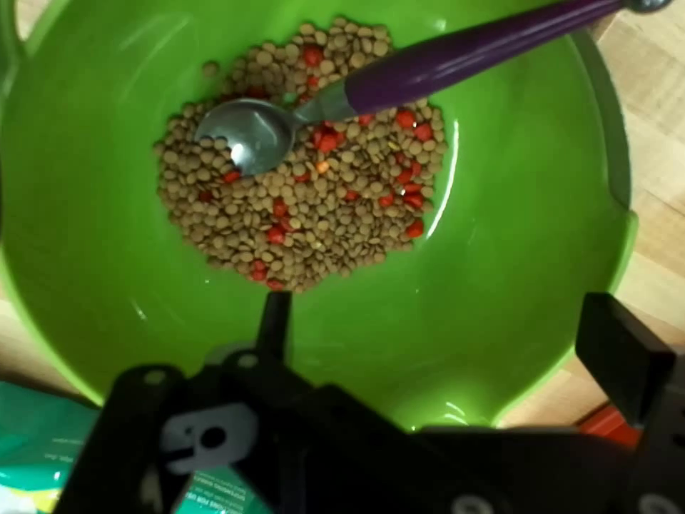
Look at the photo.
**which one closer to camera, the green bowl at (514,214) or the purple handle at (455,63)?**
the purple handle

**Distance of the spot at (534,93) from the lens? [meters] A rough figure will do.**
about 0.18 meters

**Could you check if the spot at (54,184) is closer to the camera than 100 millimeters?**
no

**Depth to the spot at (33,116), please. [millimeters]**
about 149 millimeters

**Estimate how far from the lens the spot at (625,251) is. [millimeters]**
about 151 millimeters

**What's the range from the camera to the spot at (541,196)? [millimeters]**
about 192 millimeters

